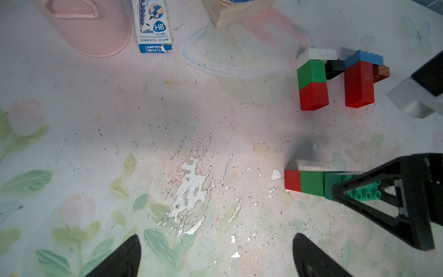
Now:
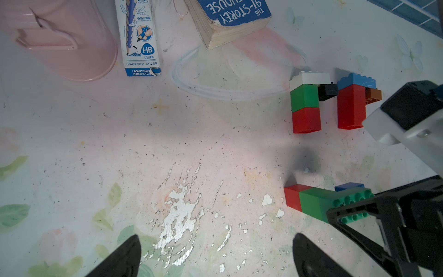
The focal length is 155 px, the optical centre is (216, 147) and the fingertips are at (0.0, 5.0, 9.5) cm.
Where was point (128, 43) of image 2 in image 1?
[141, 20]
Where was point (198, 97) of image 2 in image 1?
[207, 74]
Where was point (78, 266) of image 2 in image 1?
[97, 230]
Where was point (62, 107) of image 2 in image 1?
[81, 81]
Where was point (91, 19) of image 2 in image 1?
out of view
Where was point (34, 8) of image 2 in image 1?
out of view
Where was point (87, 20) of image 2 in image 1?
out of view
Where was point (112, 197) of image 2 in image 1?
[127, 167]
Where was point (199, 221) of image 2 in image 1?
[210, 192]
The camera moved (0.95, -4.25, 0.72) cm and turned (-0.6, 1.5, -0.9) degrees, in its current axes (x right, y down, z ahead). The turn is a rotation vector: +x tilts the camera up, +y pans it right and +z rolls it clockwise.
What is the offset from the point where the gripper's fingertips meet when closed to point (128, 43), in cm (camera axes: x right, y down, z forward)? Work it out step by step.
In image 1: (141, 20)
Lens distortion: small, but non-square pixels can throw off triangulation
Depth ≈ 21.9 cm
Right of the camera ≈ -12.5 cm
Down from the camera ≈ -13.9 cm
From the fingertips = (right, down, depth) − fingertips = (-12.5, -13.9, 21.9) − (0.0, 5.0, 9.5) = (-12.5, -18.9, 12.4) cm
Would the fingertips close on that exact spot? no
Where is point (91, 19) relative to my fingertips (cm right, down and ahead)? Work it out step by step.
In image 1: out of view, so can't triangulate
Depth ≈ 16.2 cm
Right of the camera ≈ -13.0 cm
Down from the camera ≈ -12.6 cm
From the fingertips = (right, down, depth) − fingertips = (-13.0, -12.6, 16.2) − (0.0, 5.0, 9.5) = (-13.0, -17.6, 6.7) cm
Would the fingertips close on that exact spot? no
